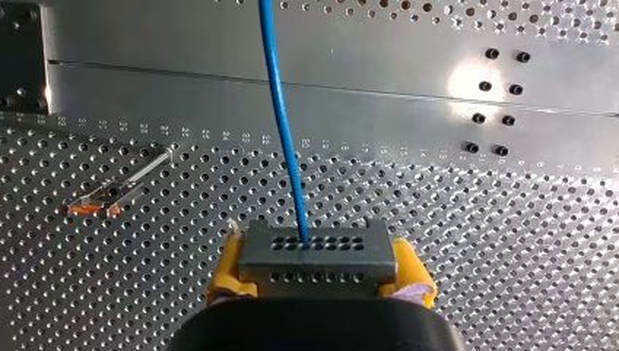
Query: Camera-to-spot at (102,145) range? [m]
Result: Depth: 0.439 m.
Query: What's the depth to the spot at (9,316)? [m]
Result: Around 0.496 m.
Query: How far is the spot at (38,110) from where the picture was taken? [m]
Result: About 0.422 m from the camera.
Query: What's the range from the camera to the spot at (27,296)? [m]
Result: 0.489 m from the camera.
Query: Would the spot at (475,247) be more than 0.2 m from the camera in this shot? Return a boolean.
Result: true
